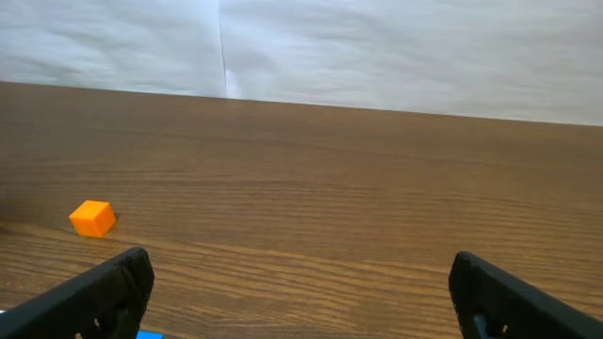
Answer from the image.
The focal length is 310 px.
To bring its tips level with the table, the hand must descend 163mm.
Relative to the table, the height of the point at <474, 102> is 29mm.
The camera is 245mm above the table.
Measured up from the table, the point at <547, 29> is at 162mm.
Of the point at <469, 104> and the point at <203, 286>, the point at <469, 104> is higher.
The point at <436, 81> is 64mm above the table.
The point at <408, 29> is 150mm above the table.
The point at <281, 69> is 66mm above the table.
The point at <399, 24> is 157mm above the table.
